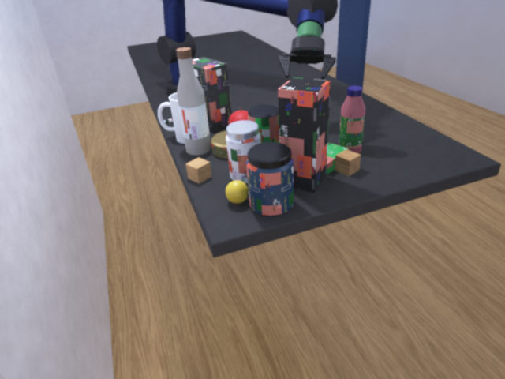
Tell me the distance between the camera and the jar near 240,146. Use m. Roughly 0.732 m.
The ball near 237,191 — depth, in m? Roughly 0.701 m.
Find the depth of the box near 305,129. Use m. Roughly 0.680 m.
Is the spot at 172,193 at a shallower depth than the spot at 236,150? No.
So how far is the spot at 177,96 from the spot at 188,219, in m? Roughly 1.466 m.
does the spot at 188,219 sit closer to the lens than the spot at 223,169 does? No.
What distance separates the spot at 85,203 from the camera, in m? Roughly 1.799 m.
